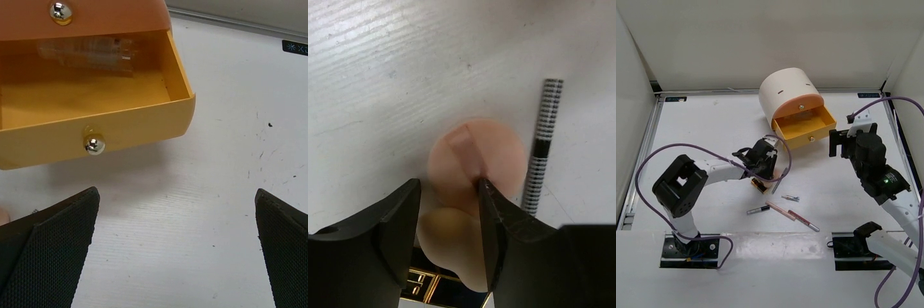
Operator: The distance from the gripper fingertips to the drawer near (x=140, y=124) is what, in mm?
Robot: Roughly 148 mm.
